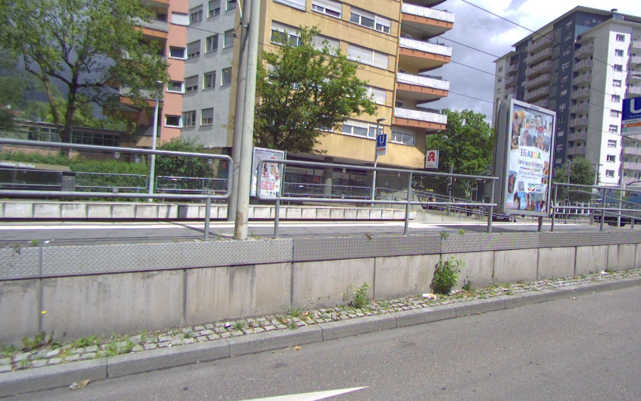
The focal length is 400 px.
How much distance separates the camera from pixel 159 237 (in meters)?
4.33

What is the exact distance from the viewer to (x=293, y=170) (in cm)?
3340

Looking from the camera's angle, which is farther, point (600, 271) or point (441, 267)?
point (600, 271)

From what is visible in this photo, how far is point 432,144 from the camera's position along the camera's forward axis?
4017 centimetres

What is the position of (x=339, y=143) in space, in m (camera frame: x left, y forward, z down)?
(-1.45, 30.64, -4.22)

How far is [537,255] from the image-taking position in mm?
7016

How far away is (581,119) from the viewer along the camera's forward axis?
254ft

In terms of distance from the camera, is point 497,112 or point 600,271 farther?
point 600,271

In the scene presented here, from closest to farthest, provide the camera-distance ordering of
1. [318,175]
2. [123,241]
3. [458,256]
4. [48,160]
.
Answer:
1. [123,241]
2. [458,256]
3. [48,160]
4. [318,175]

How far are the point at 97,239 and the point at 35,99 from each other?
38650 mm

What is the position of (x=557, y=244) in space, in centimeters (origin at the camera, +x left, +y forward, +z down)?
(-447, 736, 80)

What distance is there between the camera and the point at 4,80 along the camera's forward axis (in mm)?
28342

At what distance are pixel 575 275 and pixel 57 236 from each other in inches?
321

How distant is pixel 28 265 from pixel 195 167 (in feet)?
70.0

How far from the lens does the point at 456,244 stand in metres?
6.04

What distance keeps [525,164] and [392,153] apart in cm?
2624

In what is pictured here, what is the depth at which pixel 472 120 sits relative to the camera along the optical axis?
42.0 meters

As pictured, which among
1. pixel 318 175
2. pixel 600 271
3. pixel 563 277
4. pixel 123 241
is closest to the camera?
pixel 123 241

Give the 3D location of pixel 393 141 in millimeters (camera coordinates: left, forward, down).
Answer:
(-6044, 32889, -4727)

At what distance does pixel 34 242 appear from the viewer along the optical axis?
3706 mm

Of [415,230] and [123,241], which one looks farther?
[415,230]

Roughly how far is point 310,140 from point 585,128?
241 ft

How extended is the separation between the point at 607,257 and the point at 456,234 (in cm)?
469
